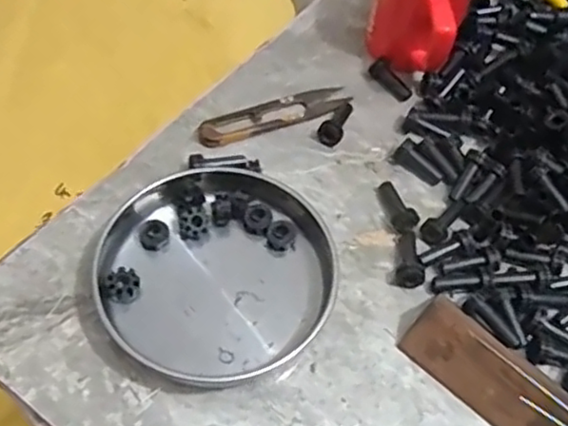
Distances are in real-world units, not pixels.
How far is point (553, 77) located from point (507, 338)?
0.209 m

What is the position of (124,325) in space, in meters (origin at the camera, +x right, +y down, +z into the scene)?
(-0.096, 0.068, 0.412)

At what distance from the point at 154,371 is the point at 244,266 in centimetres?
8.8

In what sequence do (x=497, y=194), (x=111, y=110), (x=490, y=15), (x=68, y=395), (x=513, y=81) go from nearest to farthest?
(x=68, y=395)
(x=497, y=194)
(x=513, y=81)
(x=490, y=15)
(x=111, y=110)

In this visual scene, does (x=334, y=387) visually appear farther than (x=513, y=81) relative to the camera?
No

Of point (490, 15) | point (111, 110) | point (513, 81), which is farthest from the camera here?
point (111, 110)

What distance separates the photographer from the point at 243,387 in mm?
395

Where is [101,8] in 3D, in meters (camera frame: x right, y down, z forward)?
(-0.253, -0.284, 0.947)

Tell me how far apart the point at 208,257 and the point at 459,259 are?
0.165 metres

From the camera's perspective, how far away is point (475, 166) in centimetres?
47.2

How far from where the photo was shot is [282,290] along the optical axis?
42.8cm

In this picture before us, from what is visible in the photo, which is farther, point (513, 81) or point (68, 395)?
point (513, 81)

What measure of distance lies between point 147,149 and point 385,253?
0.186 m

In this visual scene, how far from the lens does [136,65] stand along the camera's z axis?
94.0 cm

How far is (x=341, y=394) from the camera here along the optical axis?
1.298ft

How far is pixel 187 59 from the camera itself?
0.948 meters

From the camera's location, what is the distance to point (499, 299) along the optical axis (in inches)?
16.51

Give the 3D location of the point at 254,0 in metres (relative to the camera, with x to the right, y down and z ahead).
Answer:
(-0.040, -0.291, 0.925)

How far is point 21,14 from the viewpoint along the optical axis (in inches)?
37.93

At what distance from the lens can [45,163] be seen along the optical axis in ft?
3.058

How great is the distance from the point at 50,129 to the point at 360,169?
0.599 m

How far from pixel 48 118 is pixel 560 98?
69.8cm
